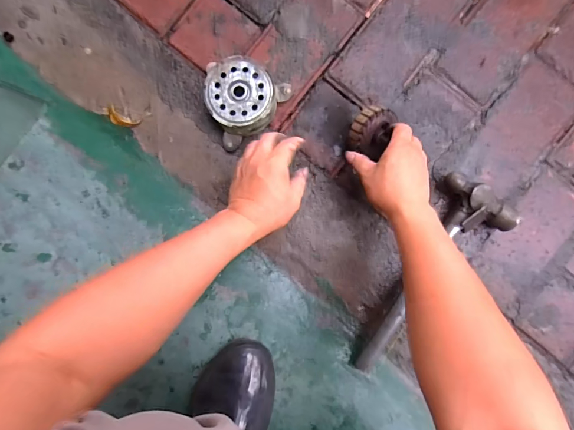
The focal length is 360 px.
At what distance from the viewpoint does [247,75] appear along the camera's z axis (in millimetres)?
516

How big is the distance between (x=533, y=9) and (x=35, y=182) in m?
0.805

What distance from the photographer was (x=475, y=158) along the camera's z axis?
1.857ft

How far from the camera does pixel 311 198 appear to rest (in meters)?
0.572

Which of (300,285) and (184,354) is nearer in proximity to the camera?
(184,354)

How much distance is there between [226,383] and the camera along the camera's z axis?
0.481m

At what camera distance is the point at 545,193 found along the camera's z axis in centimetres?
56.6

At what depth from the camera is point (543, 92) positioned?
1.857 feet

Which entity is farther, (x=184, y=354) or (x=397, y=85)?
(x=397, y=85)

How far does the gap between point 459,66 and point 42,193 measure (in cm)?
66.5

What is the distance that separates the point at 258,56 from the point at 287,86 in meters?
0.070

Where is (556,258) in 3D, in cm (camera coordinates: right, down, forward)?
(42.8, 7.0, 57.3)

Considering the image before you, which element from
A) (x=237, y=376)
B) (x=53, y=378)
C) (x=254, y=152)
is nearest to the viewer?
(x=53, y=378)

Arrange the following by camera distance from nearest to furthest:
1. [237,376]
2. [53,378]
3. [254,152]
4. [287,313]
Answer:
[53,378]
[254,152]
[237,376]
[287,313]

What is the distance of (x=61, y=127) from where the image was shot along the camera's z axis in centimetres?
56.7

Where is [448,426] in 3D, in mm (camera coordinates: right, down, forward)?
(131, 171, 292)

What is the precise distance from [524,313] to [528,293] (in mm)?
31

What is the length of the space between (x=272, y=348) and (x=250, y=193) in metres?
0.258

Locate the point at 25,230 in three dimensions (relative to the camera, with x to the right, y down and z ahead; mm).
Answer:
(-370, 22, 512)

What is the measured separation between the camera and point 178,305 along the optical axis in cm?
33.7

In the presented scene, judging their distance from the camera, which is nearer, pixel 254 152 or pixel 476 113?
pixel 254 152

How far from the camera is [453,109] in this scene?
565 mm

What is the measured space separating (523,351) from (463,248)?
293mm
